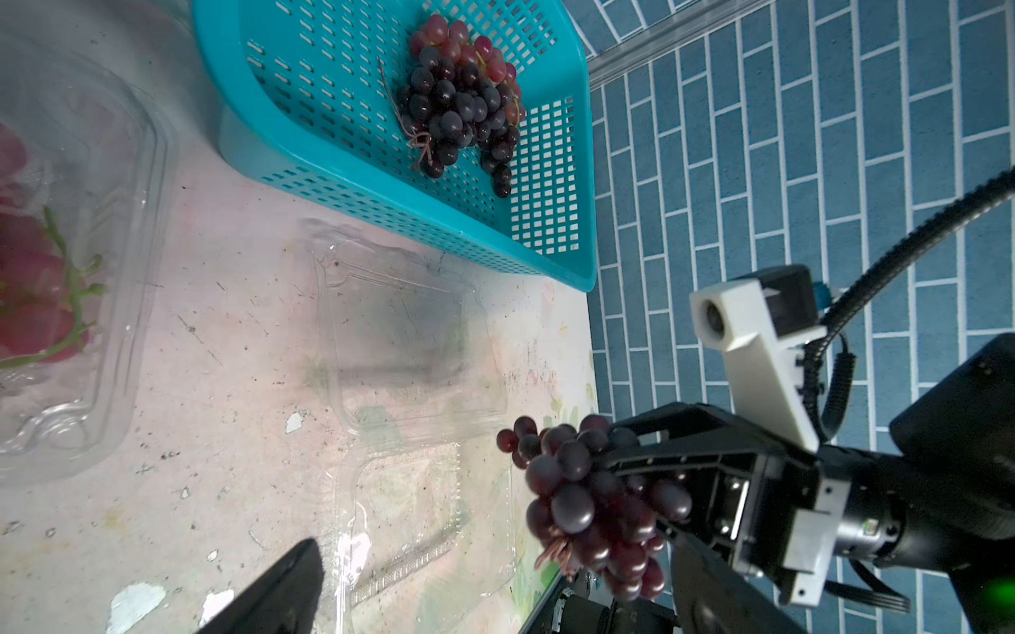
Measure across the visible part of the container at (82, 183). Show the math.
Physical size: about 17.2 cm
Edges: (83, 61), (83, 468)
Apparent size = 468 - 61 = 407 px
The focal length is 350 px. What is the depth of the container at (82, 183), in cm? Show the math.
Distance from the camera = focal length * physical size / apparent size = 350 * 17.2 / 407 = 14.8 cm
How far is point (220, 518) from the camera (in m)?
0.193
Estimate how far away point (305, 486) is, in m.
0.230
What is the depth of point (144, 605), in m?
0.168
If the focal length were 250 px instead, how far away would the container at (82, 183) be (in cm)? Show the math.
Distance from the camera = focal length * physical size / apparent size = 250 * 17.2 / 407 = 10.6 cm
